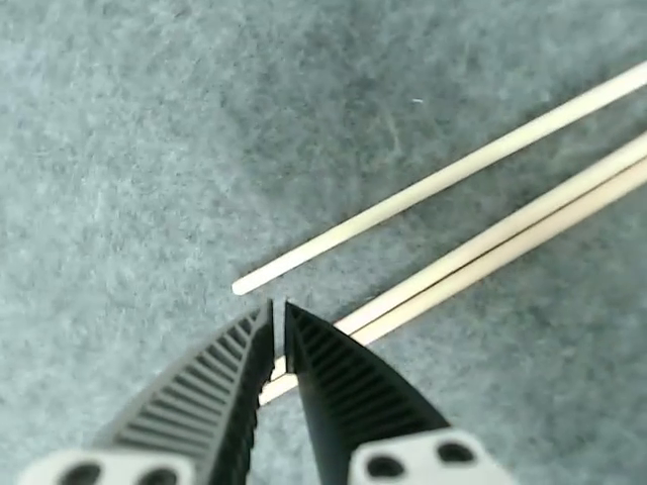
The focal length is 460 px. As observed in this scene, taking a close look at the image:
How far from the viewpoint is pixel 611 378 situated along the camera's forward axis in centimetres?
14.4

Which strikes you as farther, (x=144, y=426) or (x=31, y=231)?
(x=31, y=231)

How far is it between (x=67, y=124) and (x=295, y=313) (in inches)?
4.37

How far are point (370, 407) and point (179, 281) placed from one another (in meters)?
0.100

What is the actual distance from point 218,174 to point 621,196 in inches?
4.86

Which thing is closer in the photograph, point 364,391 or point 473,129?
point 364,391

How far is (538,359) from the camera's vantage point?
14.7cm

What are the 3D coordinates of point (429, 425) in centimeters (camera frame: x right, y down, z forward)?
(2.1, 3.4, 8.4)

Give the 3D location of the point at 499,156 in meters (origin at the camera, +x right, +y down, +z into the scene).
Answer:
(0.056, -0.024, 0.138)

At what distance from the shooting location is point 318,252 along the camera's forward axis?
0.507 ft

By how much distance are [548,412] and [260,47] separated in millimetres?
149

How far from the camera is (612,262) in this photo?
13.7 cm

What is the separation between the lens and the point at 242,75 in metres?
0.147

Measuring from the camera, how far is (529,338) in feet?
0.480

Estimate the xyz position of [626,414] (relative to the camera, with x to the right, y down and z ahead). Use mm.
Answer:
(99, 56, 145)

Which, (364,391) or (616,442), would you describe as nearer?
(364,391)

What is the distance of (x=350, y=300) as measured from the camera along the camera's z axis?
156 mm

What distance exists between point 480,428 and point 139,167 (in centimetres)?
14.7

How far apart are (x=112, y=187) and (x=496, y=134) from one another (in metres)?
0.131

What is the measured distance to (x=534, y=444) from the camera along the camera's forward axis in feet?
0.500

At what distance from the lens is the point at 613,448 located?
14.8 cm
